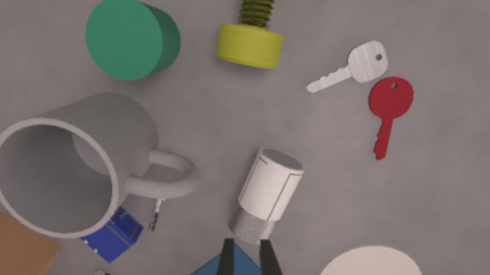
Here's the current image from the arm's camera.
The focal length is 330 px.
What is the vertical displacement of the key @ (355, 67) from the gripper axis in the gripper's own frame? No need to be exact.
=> up: 0.07 m
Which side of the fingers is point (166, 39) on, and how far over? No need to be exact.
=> left: 0.04 m
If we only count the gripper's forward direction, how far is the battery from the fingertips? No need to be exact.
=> 0.07 m
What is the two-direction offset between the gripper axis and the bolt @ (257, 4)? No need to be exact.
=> right: 0.01 m; up: 0.11 m
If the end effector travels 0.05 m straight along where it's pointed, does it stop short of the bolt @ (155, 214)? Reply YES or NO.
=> YES
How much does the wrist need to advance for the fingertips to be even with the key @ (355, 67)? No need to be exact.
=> 0.10 m
